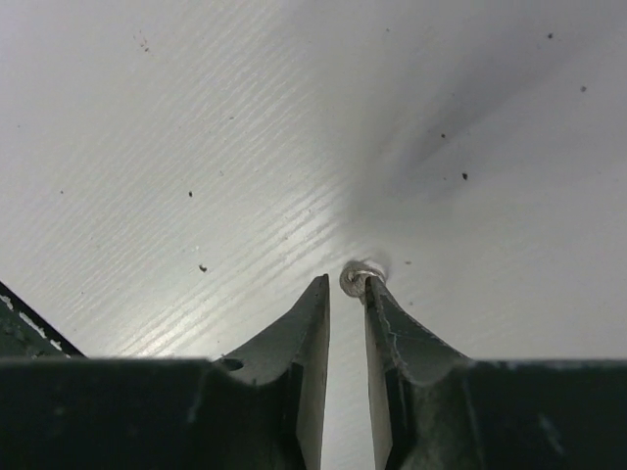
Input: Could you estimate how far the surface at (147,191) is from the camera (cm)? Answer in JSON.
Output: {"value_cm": 19.0}
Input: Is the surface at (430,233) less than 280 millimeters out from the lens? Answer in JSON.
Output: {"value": true}
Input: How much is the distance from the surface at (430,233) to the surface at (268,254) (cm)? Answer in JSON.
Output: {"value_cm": 7.1}
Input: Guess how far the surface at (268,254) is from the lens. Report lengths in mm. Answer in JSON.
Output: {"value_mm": 191}
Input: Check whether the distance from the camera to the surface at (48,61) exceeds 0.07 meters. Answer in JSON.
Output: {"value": true}
